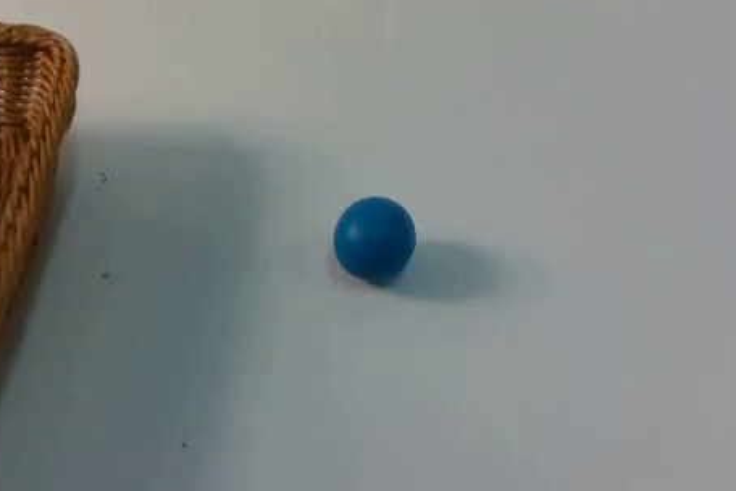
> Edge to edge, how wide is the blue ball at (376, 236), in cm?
3.9
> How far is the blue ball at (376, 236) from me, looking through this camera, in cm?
48.1
